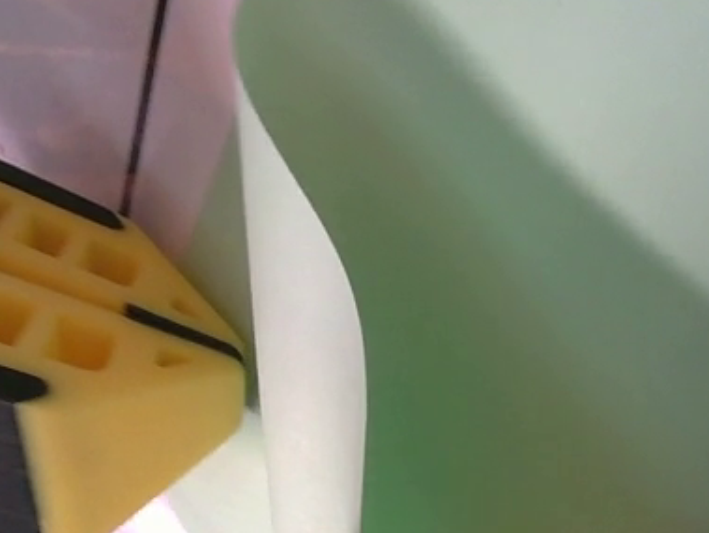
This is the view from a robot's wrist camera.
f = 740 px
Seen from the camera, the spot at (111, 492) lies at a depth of 4 inches.
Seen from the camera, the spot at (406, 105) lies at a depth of 4 inches.
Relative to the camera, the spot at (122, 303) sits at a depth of 5 inches.
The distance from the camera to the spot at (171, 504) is 6 inches.
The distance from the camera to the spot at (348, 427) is 4 inches.
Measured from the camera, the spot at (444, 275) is 4 inches away.
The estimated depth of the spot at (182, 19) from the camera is 5 inches.
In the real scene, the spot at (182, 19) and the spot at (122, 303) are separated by 2 inches, point to point.
